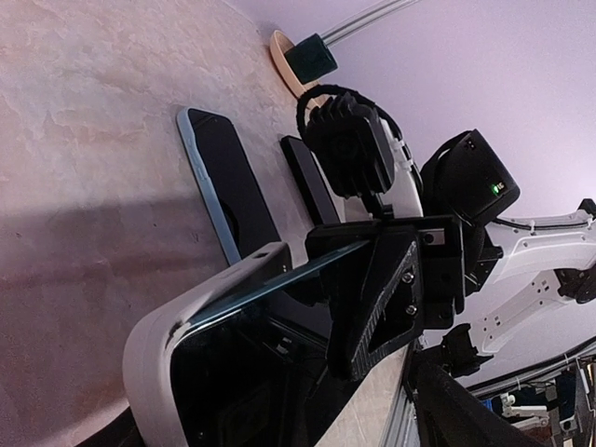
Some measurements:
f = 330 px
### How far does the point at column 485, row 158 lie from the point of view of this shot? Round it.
0.22 m.

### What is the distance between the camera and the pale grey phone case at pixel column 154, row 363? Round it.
0.06 m.

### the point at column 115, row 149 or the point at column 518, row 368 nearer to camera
The point at column 115, row 149.

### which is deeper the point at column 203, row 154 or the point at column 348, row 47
The point at column 348, row 47.

